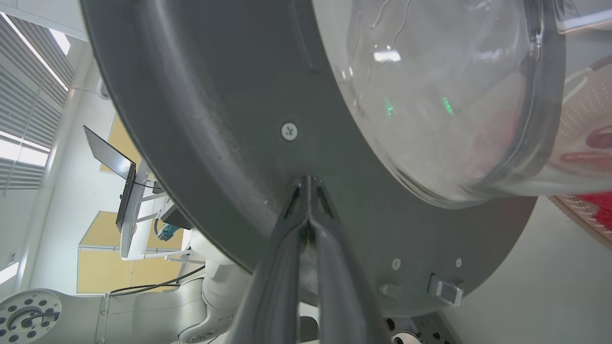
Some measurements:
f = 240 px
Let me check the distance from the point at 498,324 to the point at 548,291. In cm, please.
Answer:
I get 11.8 centimetres.
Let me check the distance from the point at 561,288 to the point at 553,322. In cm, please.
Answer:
I get 6.6 centimetres.
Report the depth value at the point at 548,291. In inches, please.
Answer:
Roughly 16.8 inches from the viewpoint.
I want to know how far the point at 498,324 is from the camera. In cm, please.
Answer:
Depth: 46.8 centimetres.
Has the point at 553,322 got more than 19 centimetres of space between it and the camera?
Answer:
yes
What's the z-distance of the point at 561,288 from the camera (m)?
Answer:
The depth is 0.413 metres.
